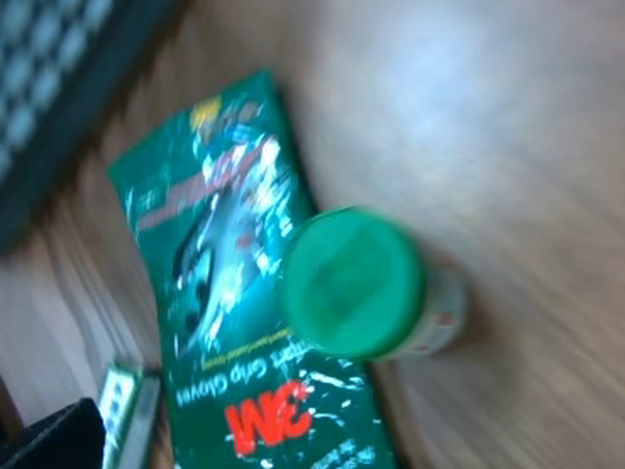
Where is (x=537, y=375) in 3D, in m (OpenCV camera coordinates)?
(0.113, 0.070, 0.265)

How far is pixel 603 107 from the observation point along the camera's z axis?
0.274 m

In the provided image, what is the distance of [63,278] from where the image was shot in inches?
18.14

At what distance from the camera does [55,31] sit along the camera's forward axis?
40.9cm

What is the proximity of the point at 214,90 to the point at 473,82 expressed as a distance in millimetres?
198

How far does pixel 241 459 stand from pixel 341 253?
0.515 feet

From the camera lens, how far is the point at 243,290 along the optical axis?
0.337 metres

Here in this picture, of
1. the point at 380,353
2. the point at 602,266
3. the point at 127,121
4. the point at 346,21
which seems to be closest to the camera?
the point at 380,353

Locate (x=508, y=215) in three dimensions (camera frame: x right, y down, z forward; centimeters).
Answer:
(10.6, -1.0, 28.8)

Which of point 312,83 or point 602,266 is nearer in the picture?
point 602,266

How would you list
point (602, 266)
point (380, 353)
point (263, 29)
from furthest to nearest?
point (263, 29) > point (602, 266) > point (380, 353)

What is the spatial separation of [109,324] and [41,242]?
114 millimetres

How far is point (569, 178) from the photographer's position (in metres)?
0.275

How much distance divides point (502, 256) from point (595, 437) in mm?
98

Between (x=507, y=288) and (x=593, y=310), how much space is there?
4.4 centimetres

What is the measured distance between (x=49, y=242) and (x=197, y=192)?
6.98 inches

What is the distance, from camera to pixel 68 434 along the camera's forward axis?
0.089 metres

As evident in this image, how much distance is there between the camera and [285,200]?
337 mm

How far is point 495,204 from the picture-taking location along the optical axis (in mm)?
293

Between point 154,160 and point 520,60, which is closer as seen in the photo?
point 520,60

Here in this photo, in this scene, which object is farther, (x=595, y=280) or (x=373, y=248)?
(x=595, y=280)

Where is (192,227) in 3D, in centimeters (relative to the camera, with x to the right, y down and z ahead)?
(-7.9, -0.5, 37.6)

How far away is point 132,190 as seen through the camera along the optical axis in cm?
40.0
